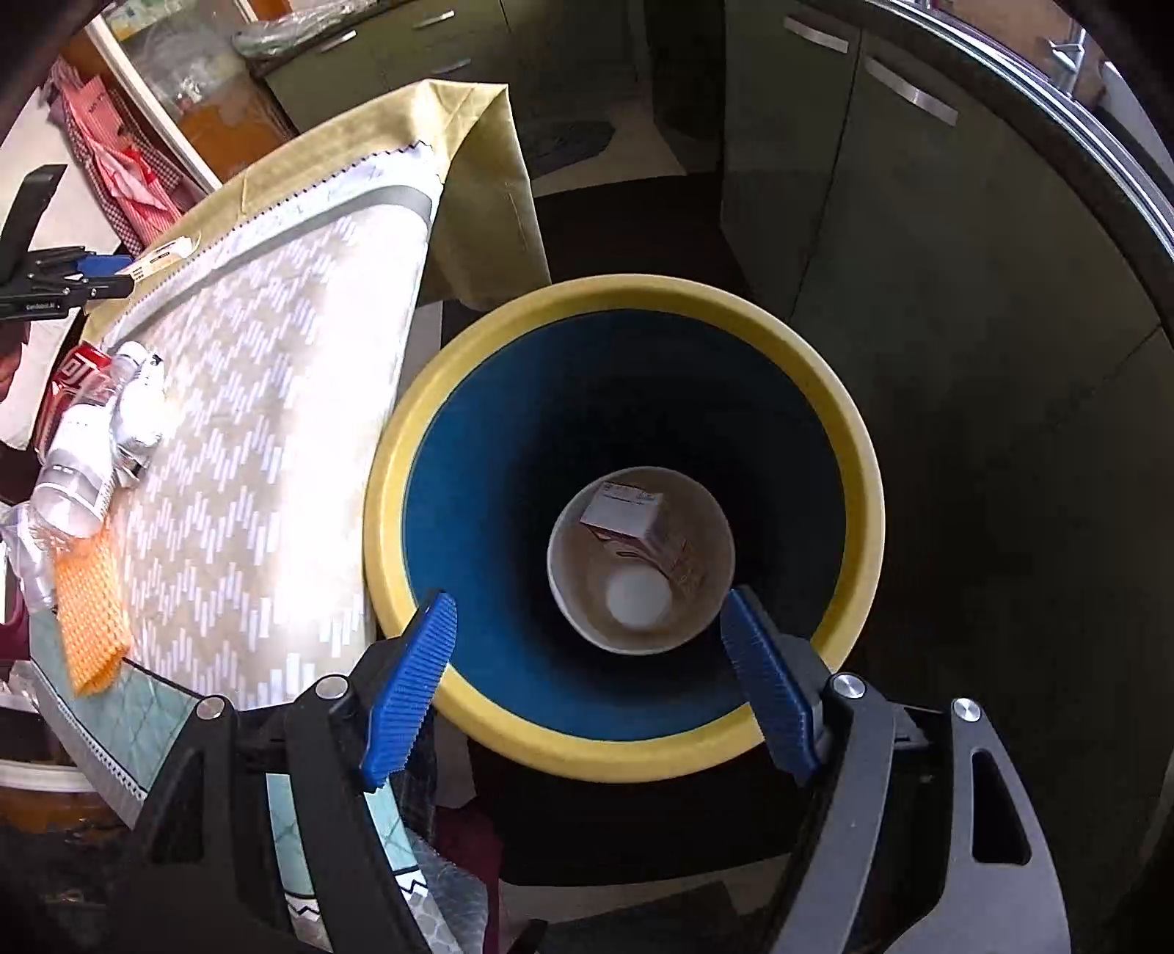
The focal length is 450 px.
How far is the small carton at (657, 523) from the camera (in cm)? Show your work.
Real span: about 4.2 cm
Opposite edges: (636, 558), (669, 504)
Span in the image = sqrt((669 - 636)^2 + (558 - 504)^2) = 63 px
Distance from the camera = focal length * real span / span in the image = 450 * 4.2 / 63 = 30.0 cm
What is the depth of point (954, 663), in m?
0.37
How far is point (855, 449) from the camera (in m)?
0.17
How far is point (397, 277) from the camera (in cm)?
20.6
